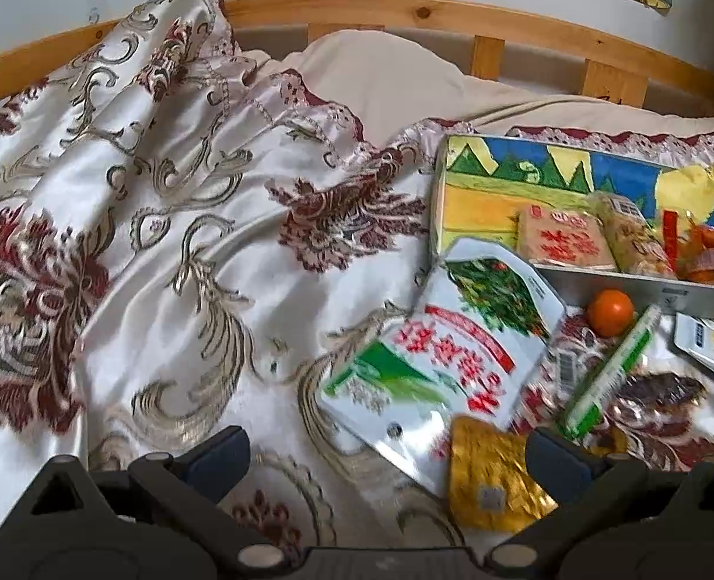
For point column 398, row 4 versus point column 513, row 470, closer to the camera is point column 513, row 470.
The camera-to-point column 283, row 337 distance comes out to 24.2 cm.
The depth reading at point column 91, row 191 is 25.5 cm.
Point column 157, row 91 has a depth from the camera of 33.3 cm.
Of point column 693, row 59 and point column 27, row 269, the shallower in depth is point column 27, row 269.
